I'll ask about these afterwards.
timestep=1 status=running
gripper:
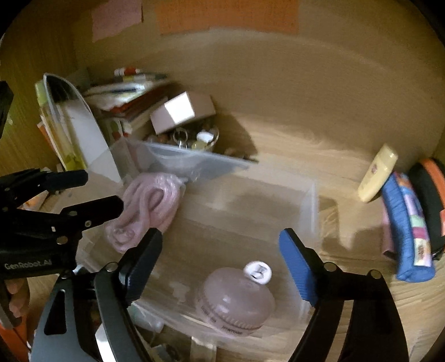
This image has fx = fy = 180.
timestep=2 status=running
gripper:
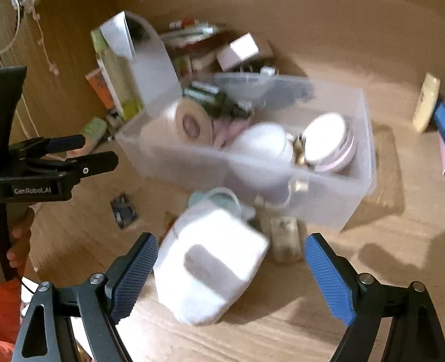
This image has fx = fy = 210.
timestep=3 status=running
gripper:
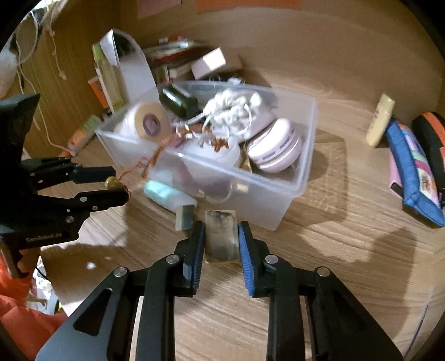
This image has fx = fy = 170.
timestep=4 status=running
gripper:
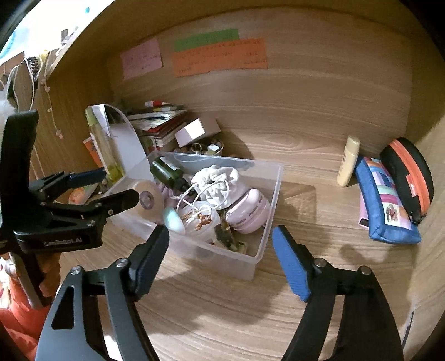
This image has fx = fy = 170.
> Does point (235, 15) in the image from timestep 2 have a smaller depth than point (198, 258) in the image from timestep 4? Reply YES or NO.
NO.
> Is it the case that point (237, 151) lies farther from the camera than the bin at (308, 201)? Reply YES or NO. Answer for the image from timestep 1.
YES.
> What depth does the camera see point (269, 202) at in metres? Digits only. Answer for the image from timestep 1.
0.197
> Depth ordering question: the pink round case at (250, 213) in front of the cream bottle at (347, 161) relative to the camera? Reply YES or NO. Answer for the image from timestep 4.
YES.
